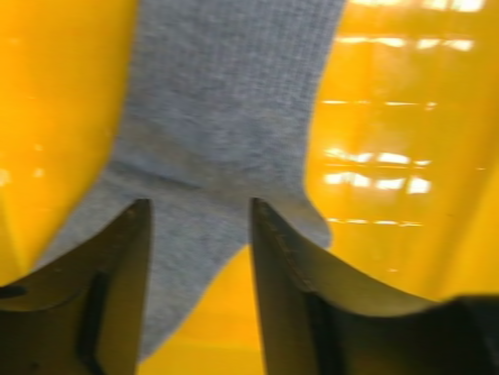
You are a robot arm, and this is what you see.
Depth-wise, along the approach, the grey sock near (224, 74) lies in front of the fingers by 4.7 centimeters.
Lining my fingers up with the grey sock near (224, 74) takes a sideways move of 0.9 centimeters right.
